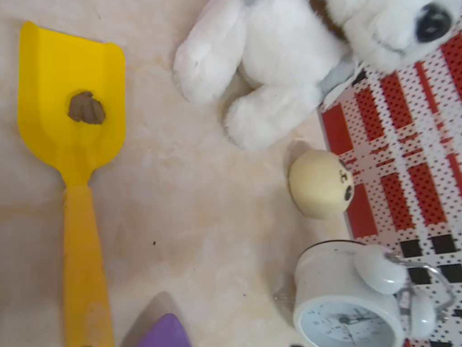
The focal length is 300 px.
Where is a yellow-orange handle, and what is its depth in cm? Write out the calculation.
Location: (86, 298)
Edge pixels: (64, 285), (105, 280)
Apparent span = sqrt((105 - 64)^2 + (285 - 280)^2) = 41 px
Real span: about 2.3 cm
Distance from the camera = focal length * real span / apparent span = 300 * 2.3 / 41 = 16.8 cm
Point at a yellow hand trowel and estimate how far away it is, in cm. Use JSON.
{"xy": [65, 64], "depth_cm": 20.8}
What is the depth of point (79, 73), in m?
0.213
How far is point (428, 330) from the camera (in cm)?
21.4
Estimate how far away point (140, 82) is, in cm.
25.8
